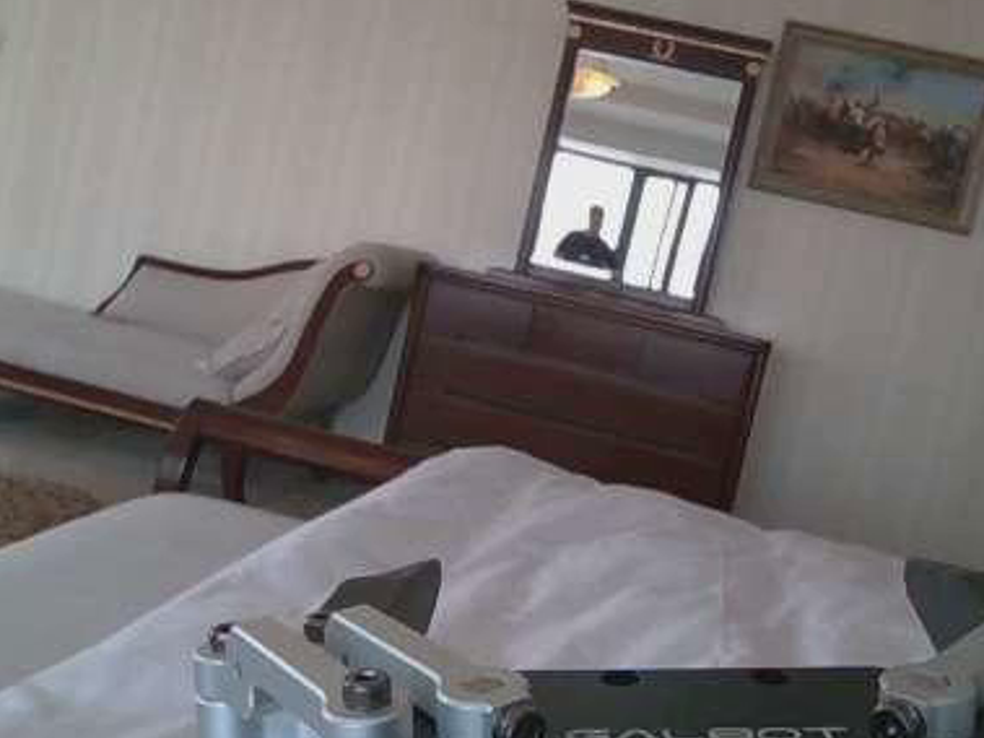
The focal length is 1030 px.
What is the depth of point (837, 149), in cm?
361.4
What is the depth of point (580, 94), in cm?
365.3
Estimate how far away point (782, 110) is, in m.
3.621
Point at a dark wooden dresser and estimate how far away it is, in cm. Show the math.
Pixel: (619, 391)
Opposite edges: (406, 351), (752, 419)
Apparent span = √((752 - 406)² + (419 - 351)²) = 353 px
Physical span ≈ 112.6 cm
Distance = focal length · physical span / apparent span = 1030 · 112.6 / 353 = 328.5 cm
